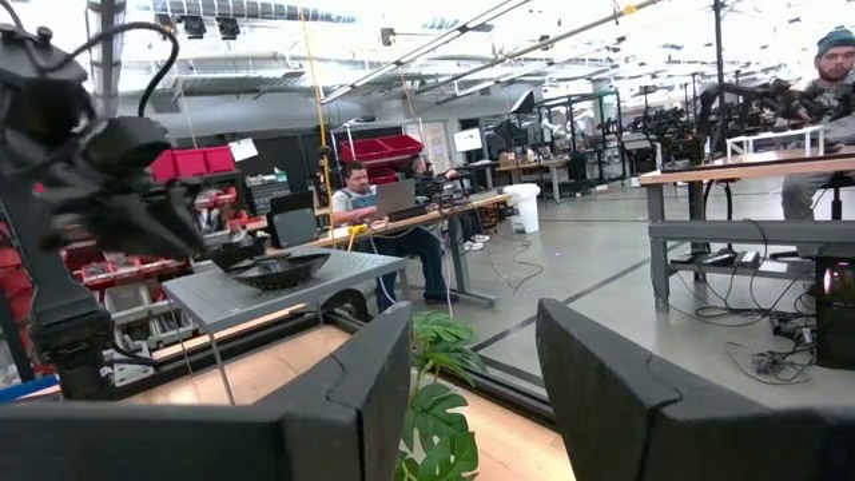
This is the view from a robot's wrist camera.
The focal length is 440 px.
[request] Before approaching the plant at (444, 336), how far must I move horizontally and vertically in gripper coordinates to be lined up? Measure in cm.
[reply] right: 0.1 and down: 13.4
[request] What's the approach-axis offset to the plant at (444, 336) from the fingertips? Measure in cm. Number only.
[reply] 20.2
